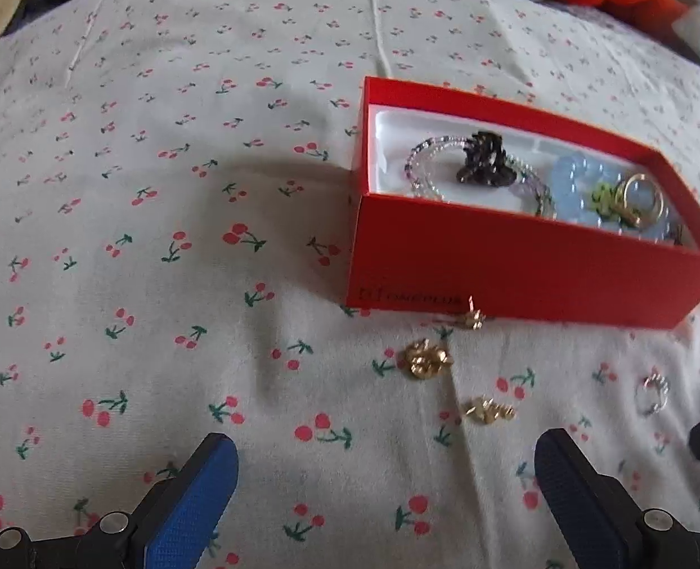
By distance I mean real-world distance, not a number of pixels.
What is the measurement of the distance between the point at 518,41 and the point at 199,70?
309mm

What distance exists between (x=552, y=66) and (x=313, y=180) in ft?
1.035

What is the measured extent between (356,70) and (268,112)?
9.0 cm

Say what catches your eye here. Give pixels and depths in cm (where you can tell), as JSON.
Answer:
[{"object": "box wall", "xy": [478, 265], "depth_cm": 14.5}, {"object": "dark charm", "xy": [484, 161], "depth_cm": 16.1}, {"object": "clear bead bracelet", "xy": [428, 153]}, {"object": "red box", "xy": [530, 269], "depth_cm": 14.4}, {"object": "silver ring", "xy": [652, 394]}]

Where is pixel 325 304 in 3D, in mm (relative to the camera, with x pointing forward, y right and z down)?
(164, -10, 8)

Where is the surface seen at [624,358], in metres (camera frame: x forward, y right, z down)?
(0.161, 0.128, 0.033)

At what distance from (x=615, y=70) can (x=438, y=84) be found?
0.928ft

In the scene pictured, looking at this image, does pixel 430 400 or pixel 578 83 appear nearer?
pixel 430 400

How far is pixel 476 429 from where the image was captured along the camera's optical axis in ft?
0.446

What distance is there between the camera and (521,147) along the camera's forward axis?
0.627 ft

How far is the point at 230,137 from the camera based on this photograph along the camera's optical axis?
0.743 feet

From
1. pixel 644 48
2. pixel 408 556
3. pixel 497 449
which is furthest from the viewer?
pixel 644 48

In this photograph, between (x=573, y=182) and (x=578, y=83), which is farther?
(x=578, y=83)

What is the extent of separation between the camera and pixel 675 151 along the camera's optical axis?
29.7 centimetres

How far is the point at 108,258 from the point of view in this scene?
16.6 cm

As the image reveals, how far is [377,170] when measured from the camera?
0.521ft

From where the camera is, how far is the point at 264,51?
30.5 cm

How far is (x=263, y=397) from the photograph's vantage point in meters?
0.137
